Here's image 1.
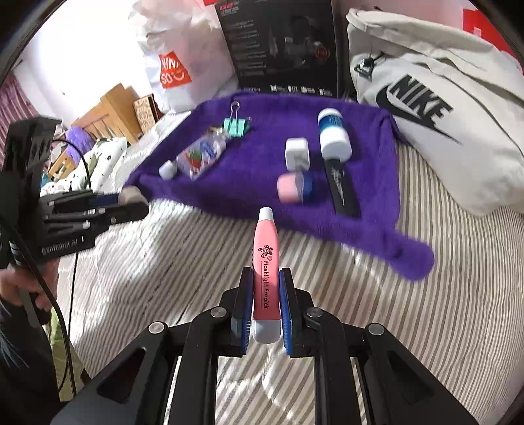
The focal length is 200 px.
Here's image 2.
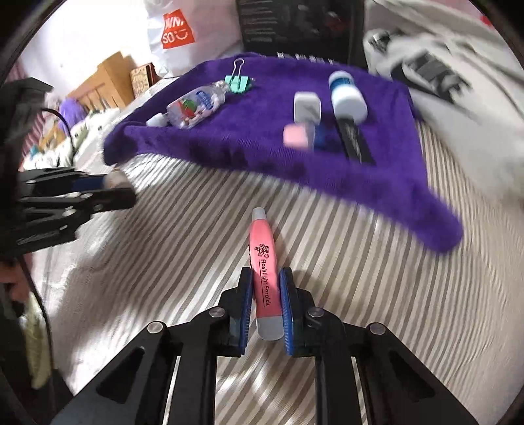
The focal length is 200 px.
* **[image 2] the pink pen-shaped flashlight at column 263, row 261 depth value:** 121mm
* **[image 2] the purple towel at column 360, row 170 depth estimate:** 113mm
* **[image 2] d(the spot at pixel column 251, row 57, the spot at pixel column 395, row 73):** 219mm
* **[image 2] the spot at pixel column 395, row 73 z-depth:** 175mm
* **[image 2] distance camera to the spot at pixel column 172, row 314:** 120mm
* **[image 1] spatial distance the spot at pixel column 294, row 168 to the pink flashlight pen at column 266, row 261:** 133mm
